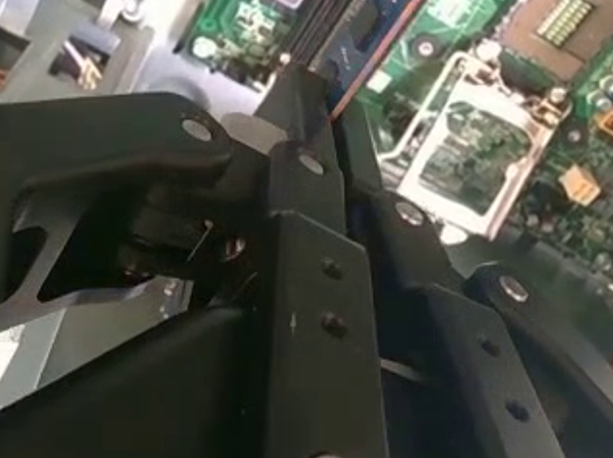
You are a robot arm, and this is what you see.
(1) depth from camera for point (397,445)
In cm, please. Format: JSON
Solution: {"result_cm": 8.1}
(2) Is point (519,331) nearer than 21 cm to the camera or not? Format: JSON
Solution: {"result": true}
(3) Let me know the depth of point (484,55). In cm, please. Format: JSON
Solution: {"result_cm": 28.6}
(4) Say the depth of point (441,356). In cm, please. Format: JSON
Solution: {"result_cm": 8.9}
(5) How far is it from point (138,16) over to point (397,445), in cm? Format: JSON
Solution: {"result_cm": 23.5}
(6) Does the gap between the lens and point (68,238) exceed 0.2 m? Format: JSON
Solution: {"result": false}
